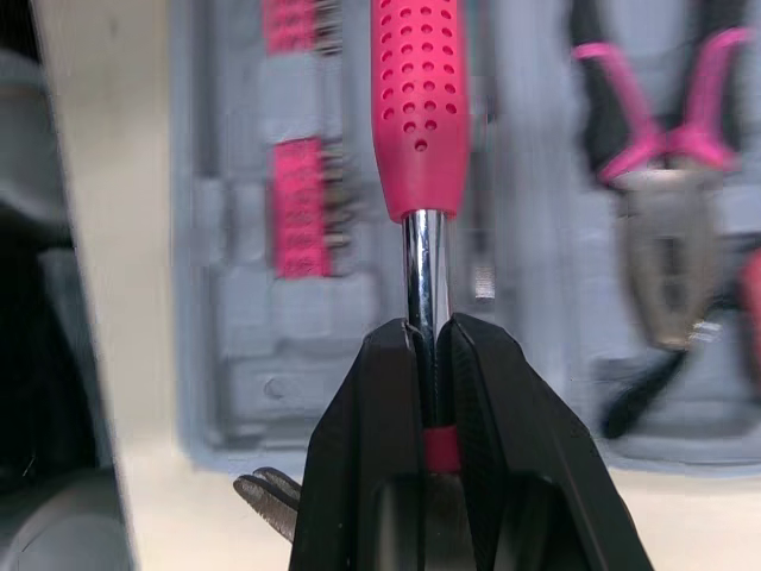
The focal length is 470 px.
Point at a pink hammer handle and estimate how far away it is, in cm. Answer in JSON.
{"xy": [421, 121], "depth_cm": 10.1}
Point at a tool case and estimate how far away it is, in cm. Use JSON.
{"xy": [270, 338], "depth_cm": 17.0}
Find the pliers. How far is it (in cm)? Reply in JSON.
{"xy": [664, 173], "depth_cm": 15.1}
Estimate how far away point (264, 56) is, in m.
0.175
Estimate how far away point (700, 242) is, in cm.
14.9
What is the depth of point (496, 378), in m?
0.069
